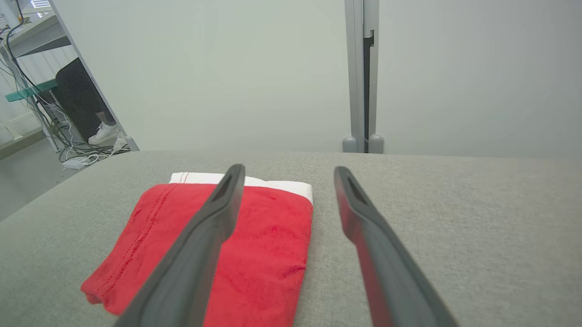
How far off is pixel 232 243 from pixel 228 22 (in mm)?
575

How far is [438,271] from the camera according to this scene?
6.87 inches

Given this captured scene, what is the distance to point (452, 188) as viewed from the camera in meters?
0.251

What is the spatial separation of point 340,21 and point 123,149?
1517 millimetres

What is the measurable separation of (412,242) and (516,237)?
8.8cm

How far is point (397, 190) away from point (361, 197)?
20.2 cm

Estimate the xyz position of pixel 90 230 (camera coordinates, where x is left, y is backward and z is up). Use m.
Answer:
(0.265, -0.293, -0.088)

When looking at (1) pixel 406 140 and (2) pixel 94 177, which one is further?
(1) pixel 406 140

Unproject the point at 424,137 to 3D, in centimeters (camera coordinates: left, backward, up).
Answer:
(-33.9, -57.5, 6.7)

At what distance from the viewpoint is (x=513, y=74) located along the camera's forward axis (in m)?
0.441

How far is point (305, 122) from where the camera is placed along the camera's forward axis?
2.125ft

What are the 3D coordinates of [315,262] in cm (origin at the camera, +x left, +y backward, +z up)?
(-2.1, -19.9, -8.6)

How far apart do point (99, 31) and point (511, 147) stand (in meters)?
1.233

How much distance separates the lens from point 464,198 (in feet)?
0.769

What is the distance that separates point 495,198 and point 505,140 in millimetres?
412

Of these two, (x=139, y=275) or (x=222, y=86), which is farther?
(x=222, y=86)

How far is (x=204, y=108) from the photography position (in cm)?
74.7

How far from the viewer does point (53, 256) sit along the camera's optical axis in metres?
0.264

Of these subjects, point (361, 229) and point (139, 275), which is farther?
point (139, 275)

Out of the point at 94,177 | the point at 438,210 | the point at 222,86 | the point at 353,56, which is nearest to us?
the point at 438,210

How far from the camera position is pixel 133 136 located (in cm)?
97.8

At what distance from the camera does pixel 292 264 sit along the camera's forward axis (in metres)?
0.173

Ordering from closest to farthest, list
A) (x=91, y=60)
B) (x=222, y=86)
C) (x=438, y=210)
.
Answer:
1. (x=438, y=210)
2. (x=222, y=86)
3. (x=91, y=60)
